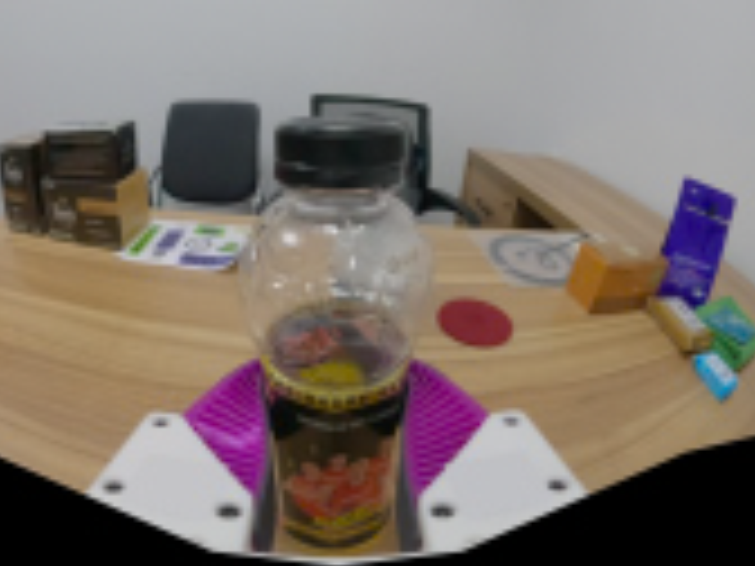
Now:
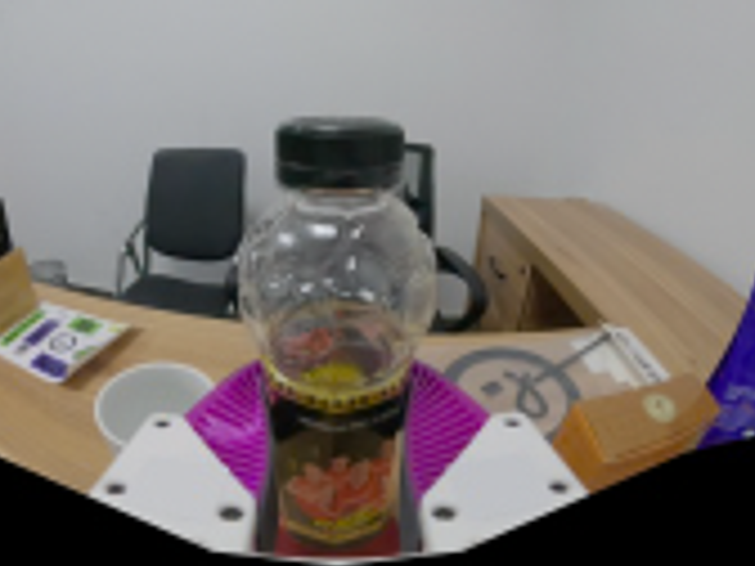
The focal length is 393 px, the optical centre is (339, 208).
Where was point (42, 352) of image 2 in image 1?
[182, 252]
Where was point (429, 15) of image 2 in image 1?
out of view
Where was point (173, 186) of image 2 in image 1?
[188, 135]
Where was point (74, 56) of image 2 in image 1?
[81, 13]
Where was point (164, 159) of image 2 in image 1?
[180, 109]
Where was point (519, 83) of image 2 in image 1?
[496, 56]
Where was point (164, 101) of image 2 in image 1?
[174, 57]
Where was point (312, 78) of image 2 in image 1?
[317, 42]
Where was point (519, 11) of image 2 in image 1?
out of view
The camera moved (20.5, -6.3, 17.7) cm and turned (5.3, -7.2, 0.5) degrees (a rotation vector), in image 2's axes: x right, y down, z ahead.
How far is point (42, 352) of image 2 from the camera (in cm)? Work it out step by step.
In image 1: (182, 252)
Lens distortion: too large to triangulate
Depth ≈ 33.9 cm
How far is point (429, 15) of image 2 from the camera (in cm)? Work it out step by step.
In image 1: out of view, so can't triangulate
Depth ≈ 135.7 cm
